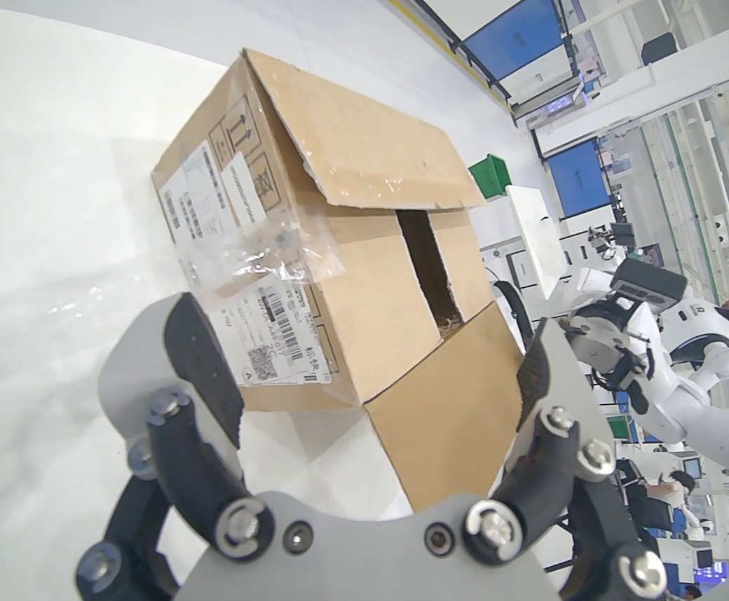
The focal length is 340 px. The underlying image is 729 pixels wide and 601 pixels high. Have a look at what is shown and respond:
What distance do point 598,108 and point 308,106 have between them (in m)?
5.968

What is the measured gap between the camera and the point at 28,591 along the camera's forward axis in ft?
0.615

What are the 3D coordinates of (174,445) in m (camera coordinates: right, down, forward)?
(-0.041, 0.031, 0.071)

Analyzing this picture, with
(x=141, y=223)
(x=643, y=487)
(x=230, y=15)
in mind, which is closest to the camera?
(x=141, y=223)

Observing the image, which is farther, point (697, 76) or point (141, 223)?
point (697, 76)

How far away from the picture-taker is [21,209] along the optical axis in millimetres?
227

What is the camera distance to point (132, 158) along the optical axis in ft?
0.948

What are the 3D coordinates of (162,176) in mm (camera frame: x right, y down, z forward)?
(-176, -108, 287)

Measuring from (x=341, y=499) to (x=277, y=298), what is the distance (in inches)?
10.90

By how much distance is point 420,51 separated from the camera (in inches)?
108.63

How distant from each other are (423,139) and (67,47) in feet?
1.087

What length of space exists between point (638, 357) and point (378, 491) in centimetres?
35.4

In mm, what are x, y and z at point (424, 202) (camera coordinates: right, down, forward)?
(55, -90, 307)

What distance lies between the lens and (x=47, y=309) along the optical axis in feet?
0.751

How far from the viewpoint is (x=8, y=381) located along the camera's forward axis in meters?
0.206

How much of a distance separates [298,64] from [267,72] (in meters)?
1.666

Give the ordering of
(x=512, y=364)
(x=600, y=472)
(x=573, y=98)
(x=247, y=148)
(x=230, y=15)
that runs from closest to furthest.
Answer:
(x=600, y=472) < (x=247, y=148) < (x=512, y=364) < (x=230, y=15) < (x=573, y=98)

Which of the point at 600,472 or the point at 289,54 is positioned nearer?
the point at 600,472

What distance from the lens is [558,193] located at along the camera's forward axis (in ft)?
18.636

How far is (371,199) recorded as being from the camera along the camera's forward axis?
0.243 m

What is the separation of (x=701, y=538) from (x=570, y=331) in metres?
5.310

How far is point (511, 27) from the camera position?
10.693 feet

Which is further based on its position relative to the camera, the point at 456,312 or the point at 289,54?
the point at 289,54
